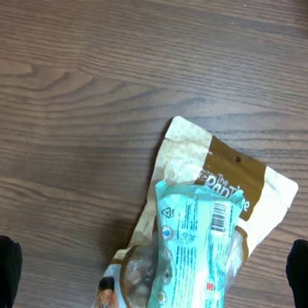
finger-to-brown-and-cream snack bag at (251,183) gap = 0.202 meters
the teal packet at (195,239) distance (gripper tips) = 0.154 meters
